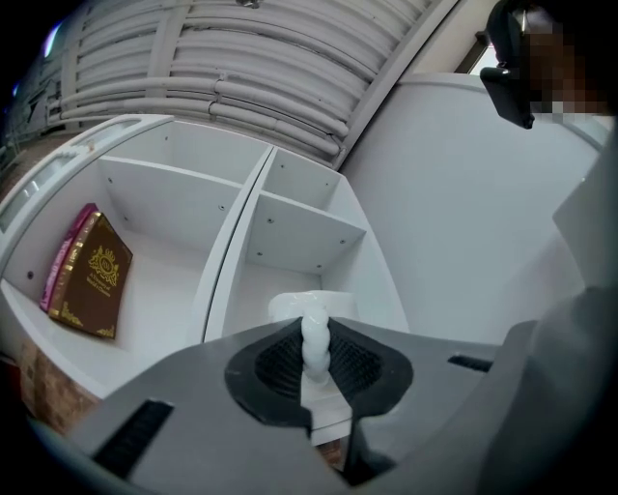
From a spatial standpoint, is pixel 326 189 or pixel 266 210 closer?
pixel 266 210

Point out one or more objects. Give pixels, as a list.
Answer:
- white cup [312, 307]
- dark red book [91, 275]

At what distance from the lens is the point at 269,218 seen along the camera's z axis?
29.6cm

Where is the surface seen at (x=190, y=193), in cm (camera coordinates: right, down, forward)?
(-23.3, -10.5, 22.9)

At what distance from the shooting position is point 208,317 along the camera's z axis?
0.371ft

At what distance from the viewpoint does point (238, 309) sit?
1.046 feet

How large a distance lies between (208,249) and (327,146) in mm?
1022

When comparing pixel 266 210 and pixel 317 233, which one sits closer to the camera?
pixel 266 210

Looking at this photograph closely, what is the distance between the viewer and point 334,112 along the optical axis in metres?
1.02

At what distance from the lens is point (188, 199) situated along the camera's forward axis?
0.24m

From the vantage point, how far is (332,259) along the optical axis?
16.65 inches

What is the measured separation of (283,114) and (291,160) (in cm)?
77.9

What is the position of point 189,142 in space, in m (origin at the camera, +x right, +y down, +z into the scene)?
(-0.431, -0.376, 0.366)

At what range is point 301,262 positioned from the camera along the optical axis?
1.393 feet

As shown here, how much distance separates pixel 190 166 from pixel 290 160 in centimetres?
39.6

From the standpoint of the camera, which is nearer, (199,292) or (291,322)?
(291,322)

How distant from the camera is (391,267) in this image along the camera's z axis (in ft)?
2.04

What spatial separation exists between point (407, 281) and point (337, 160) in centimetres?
97.8
